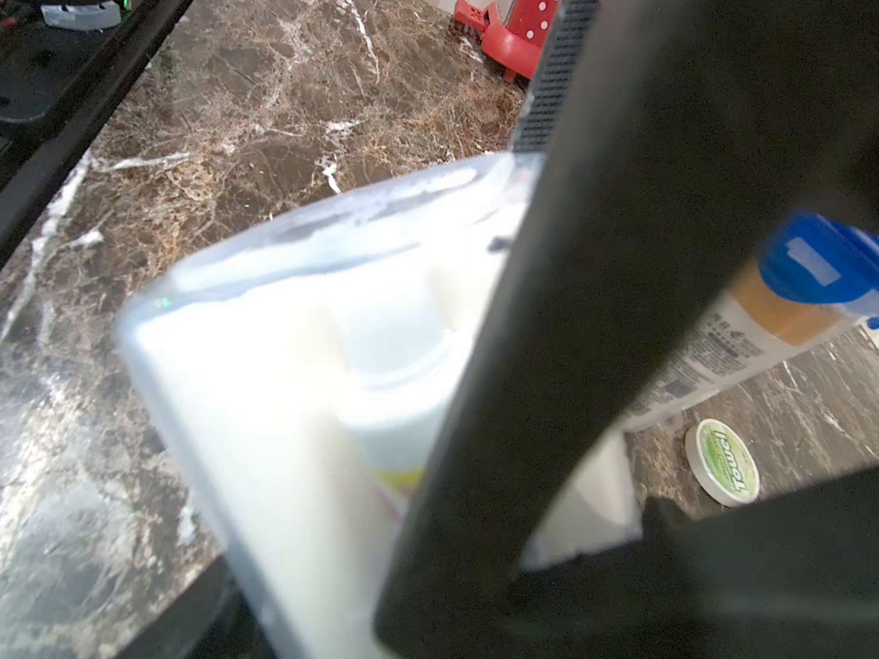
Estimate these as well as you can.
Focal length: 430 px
Question: Does the end effector need a leftward or rightward shift to align with the round green-faced packet? Return JSON.
Answer: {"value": "right"}

Question: Teleop check — nudging the hand 9.1 centimeters forward, would it still be short of the round green-faced packet? Return JSON.
Answer: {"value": true}

